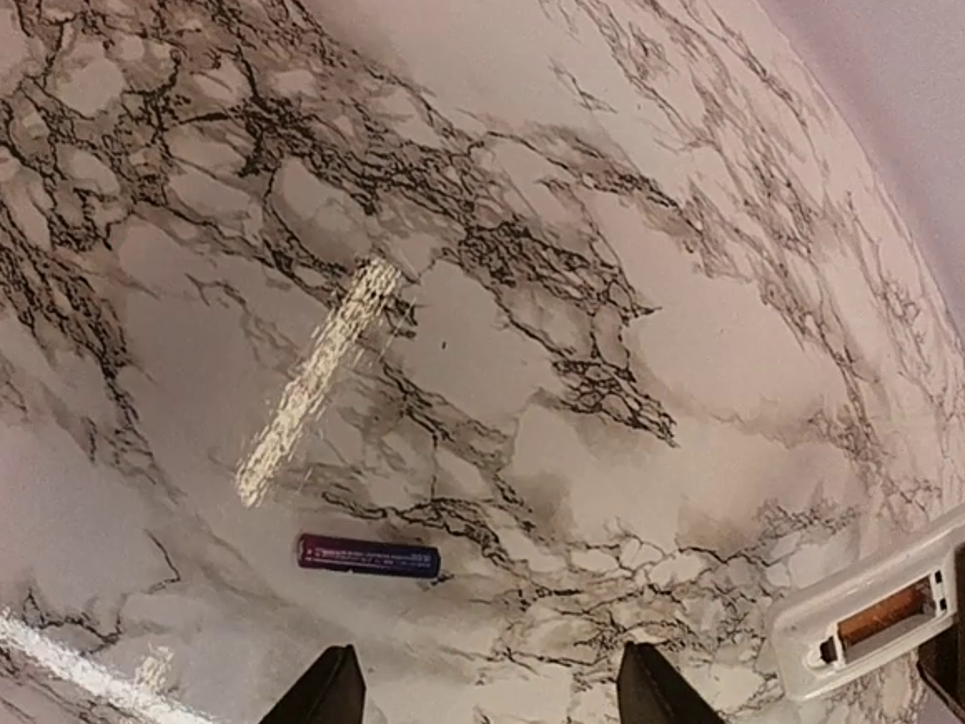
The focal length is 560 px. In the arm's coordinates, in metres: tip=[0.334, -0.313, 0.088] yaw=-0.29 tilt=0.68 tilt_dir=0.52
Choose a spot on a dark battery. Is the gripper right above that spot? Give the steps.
Dark battery: at (368, 556)
Where the gripper would land: (365, 571)
Offset right in the picture ≈ 0.002 m
Offset up in the picture ≈ 0.005 m
Picture right, in the arm's axes = (cos(yaw), sin(yaw)) = (cos(-0.29), sin(-0.29)) = (0.958, -0.286)
Picture up, in the arm's axes = (-sin(yaw), cos(yaw)) = (0.286, 0.958)
Move = offset right × picture right + offset up × picture up = 0.002 × (0.958, -0.286) + 0.005 × (0.286, 0.958) = (0.003, 0.004) m
Goal = tip + move = (0.334, -0.313) + (0.003, 0.004) = (0.337, -0.309) m
Distance to move = √(0.003² + 0.004²) = 0.005 m
Lined up (within 0.02 m)? 0.005 < 0.02, so yes
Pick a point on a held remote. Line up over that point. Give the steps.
Held remote: at (882, 613)
Where the gripper would land: (365, 571)
Offset right in the picture ≈ 0.187 m
Offset up in the picture ≈ -0.041 m
Picture right, in the arm's axes = (cos(yaw), sin(yaw)) = (cos(-0.29), sin(-0.29)) = (0.958, -0.286)
Picture up, in the arm's axes = (-sin(yaw), cos(yaw)) = (0.286, 0.958)
Move = offset right × picture right + offset up × picture up = 0.187 × (0.958, -0.286) + (-0.041) × (0.286, 0.958) = (0.167, -0.093) m
Goal = tip + move = (0.334, -0.313) + (0.167, -0.093) = (0.501, -0.406) m
Distance to move = √(0.167² + (-0.093)²) = 0.191 m
Lined up to begin with (within 0.02 m)? 0.191 ≥ 0.02, so no
